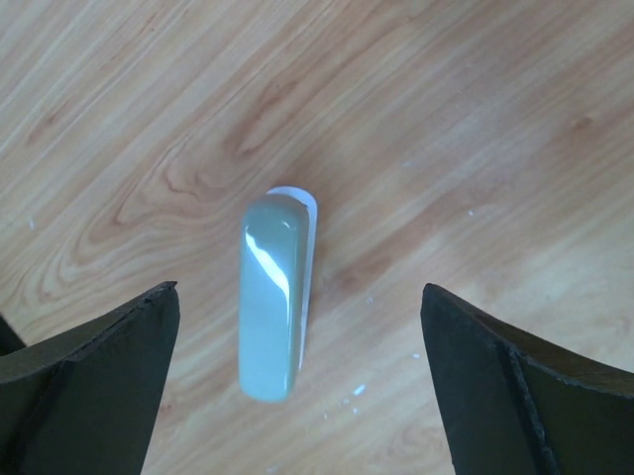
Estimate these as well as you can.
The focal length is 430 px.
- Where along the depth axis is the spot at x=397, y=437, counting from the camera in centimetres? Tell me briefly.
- Depth: 24.7 centimetres.
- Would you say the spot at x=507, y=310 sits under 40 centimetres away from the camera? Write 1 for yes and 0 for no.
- 1
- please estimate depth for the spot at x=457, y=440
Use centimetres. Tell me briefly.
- 11.5 centimetres from the camera.
